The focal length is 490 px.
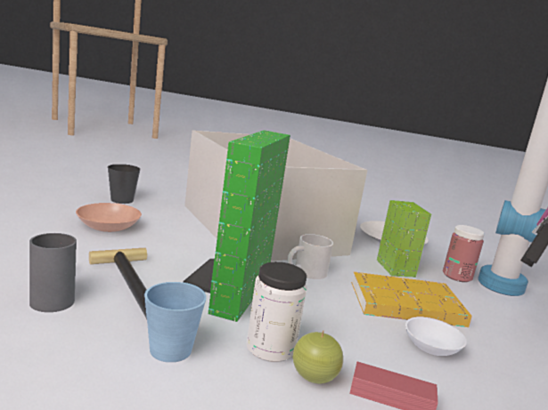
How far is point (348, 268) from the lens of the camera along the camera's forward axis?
3.717 feet

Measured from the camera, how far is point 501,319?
989 millimetres

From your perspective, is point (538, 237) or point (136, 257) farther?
point (136, 257)

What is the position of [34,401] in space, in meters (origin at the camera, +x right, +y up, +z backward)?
(-0.289, -0.238, -0.587)

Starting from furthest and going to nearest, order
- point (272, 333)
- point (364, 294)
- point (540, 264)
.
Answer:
point (540, 264) > point (364, 294) > point (272, 333)

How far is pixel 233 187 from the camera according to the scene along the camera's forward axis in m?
0.772

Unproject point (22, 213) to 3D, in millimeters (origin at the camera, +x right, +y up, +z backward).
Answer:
(-603, -19, -1166)

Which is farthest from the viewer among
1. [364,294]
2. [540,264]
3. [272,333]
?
[540,264]

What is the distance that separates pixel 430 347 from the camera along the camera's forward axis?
793mm

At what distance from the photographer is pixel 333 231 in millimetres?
1164

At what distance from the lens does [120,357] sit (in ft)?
2.275

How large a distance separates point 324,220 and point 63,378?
0.669m

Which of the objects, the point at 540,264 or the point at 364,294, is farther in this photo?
the point at 540,264

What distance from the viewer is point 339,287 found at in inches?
40.28

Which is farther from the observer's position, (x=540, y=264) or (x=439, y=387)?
(x=540, y=264)

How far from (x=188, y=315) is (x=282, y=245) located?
0.459 metres

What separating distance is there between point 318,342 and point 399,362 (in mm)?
183

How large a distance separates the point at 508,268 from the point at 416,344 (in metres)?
0.431

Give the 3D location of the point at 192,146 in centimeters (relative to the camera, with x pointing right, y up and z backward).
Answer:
(-22.6, 16.2, -134.1)

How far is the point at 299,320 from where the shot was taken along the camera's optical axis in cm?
73.3

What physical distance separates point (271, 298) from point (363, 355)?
0.670 feet

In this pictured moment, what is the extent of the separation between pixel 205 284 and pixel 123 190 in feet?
1.694

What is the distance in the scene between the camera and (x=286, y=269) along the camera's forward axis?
73.8 cm
